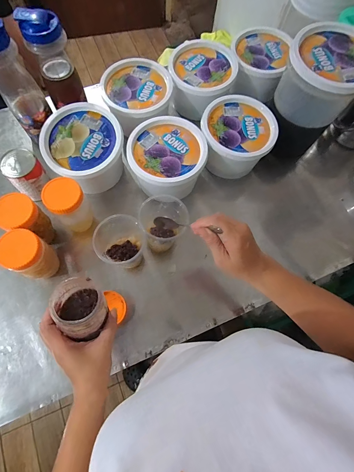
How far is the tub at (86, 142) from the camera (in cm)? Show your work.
Edge pixels: (84, 102), (85, 193)
Actual size ≈ 20.9 cm
Size in pixels = √((85 − 84)² + (193 − 102)²) = 91 px
Focal length ≈ 260 px
Distance = focal length × actual size ÷ size in pixels = 260 × 20.9 ÷ 91 = 59.7 cm
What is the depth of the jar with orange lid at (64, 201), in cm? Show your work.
Edge pixels: (48, 181), (92, 225)
Actual size ≈ 12.7 cm
Size in pixels = √((92 − 48)² + (225 − 181)²) = 62 px
Distance = focal length × actual size ÷ size in pixels = 260 × 12.7 ÷ 62 = 53.3 cm
